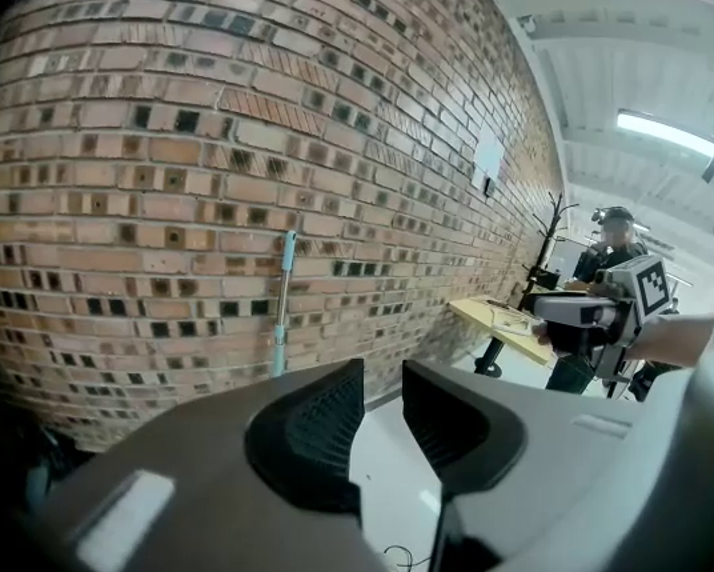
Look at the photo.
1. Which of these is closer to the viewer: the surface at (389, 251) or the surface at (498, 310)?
the surface at (389, 251)
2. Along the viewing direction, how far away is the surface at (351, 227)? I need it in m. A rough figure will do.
0.57 meters
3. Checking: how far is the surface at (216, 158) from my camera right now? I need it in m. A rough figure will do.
0.33 meters
